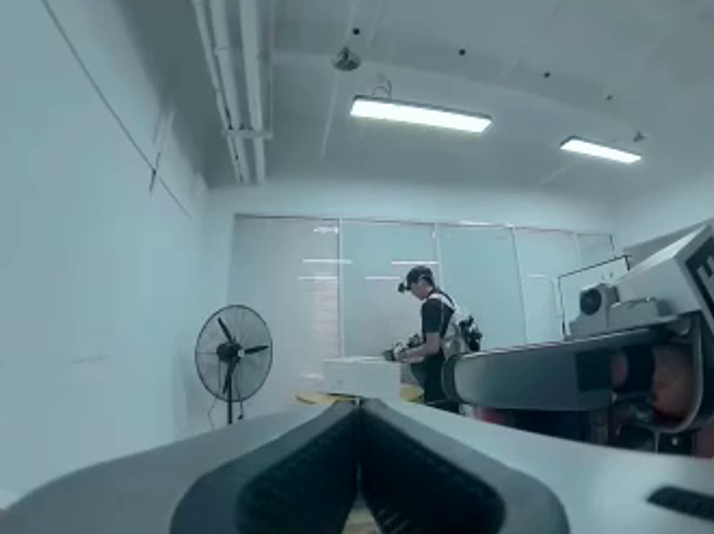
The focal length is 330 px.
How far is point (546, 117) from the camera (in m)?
3.39
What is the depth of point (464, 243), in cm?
358.2
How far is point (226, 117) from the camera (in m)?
2.13
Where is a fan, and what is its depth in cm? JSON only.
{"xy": [234, 346], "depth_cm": 253.2}
